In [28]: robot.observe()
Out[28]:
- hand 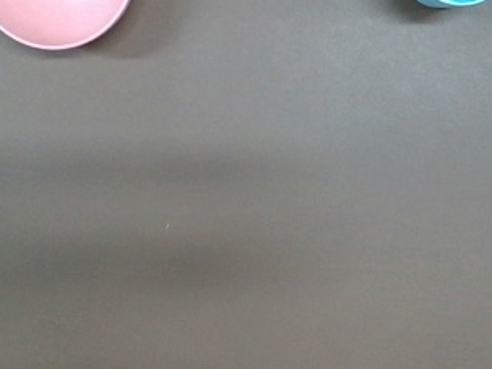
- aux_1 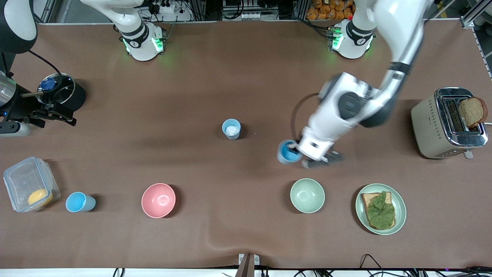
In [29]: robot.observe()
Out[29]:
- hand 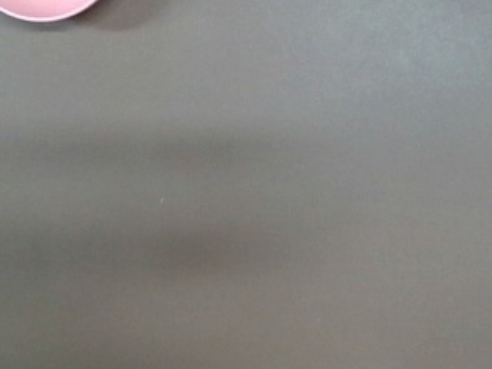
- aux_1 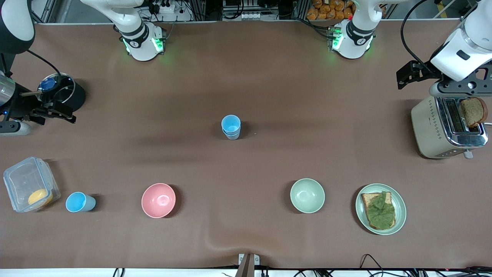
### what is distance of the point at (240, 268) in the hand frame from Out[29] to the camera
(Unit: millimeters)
Somewhere near 554 millimetres.

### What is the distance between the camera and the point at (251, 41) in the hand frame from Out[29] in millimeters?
The point at (251, 41) in the hand frame from Out[29] sits about 517 millimetres away.

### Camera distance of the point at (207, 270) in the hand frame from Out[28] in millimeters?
Looks like 556 millimetres.

